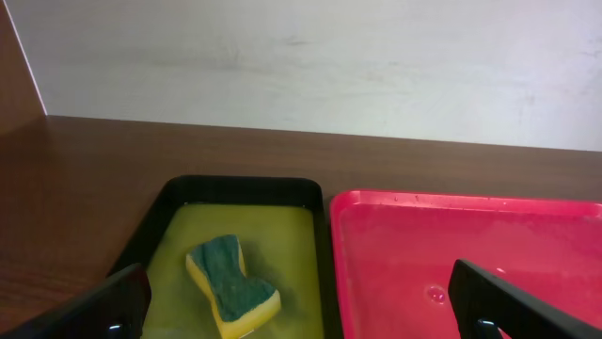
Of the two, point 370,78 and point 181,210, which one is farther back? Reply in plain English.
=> Point 370,78 sits farther back.
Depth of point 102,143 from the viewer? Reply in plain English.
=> I'd say 522 mm.
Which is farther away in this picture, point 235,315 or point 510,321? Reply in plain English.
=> Point 235,315 is the more distant one.
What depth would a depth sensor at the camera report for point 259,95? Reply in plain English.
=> Looks like 585 mm.
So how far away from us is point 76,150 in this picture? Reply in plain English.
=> Point 76,150 sits about 498 mm away.
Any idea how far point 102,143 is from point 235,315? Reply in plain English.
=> ~442 mm
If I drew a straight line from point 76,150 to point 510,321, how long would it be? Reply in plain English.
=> Straight line: 603 mm.
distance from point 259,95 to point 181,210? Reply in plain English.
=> ~291 mm
